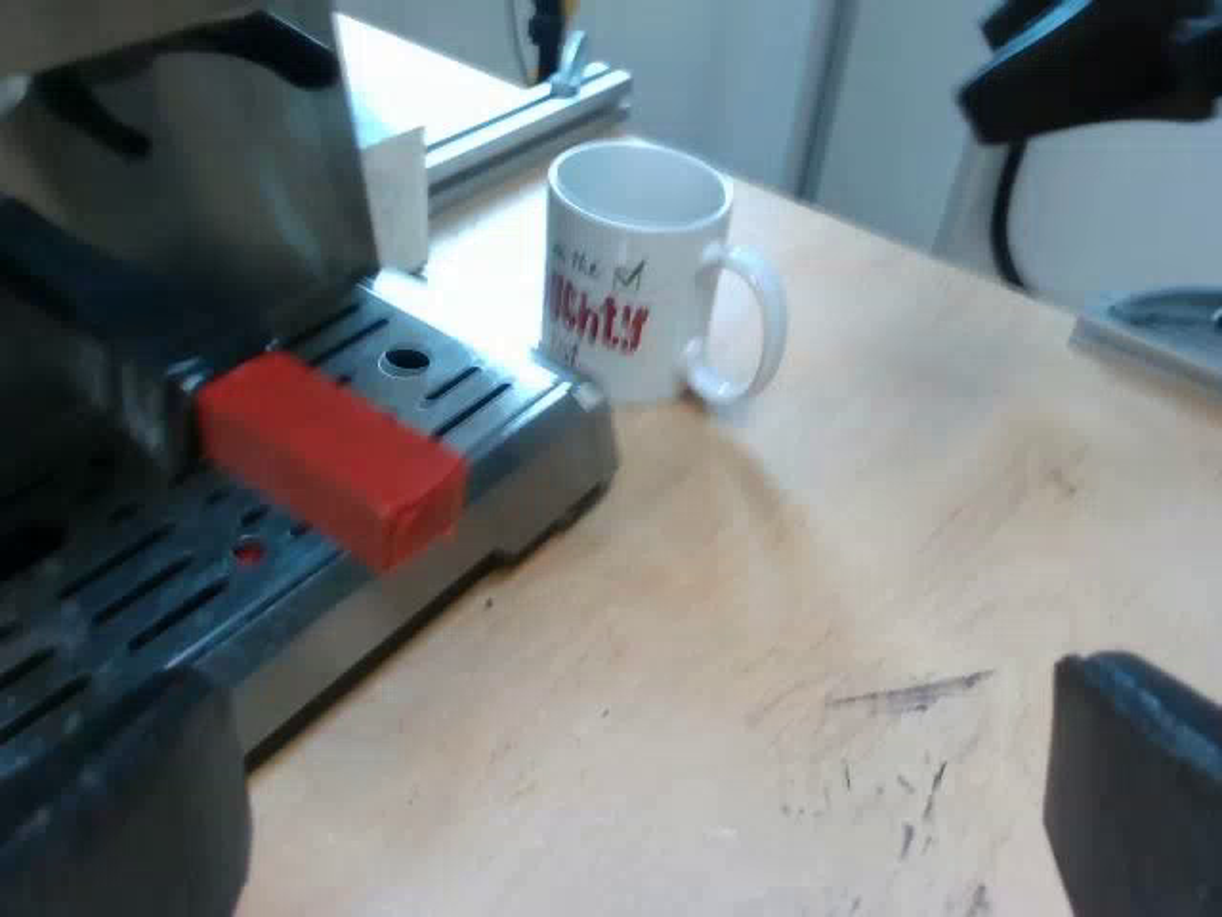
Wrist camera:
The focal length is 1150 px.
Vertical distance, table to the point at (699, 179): 86 mm.
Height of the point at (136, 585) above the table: 57 mm.
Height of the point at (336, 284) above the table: 59 mm.
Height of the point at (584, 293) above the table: 56 mm.
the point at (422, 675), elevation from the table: 0 mm.
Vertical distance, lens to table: 322 mm.
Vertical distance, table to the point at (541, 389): 58 mm.
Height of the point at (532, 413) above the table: 58 mm.
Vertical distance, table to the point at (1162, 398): 0 mm.
